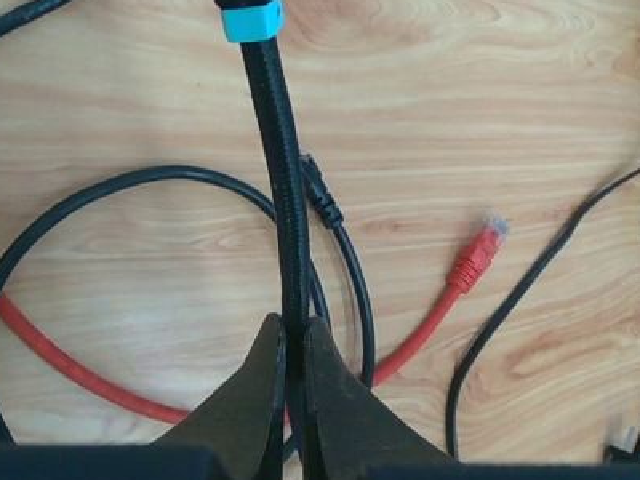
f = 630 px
The point at (285,40): less than 0.5 meters from camera?
Answer:
yes
The point at (64,157): less than 0.33 meters from camera?
Answer:
yes
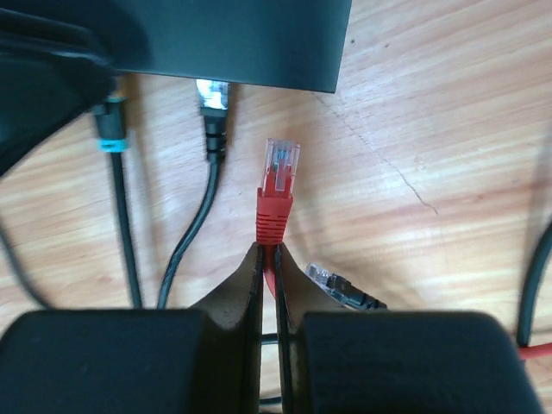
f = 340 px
The point at (423,216): less than 0.1 meters from camera?
Answer:
no
The point at (521,240): less than 0.1 meters from camera?
Answer:
no
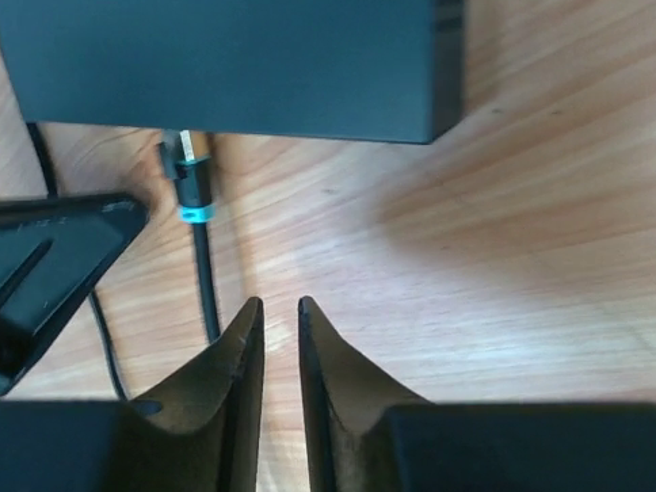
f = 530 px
The point at (351,231): less than 0.095 meters from camera?
Answer:
no
The point at (258,221): less than 0.08 meters from camera?
Answer:
no
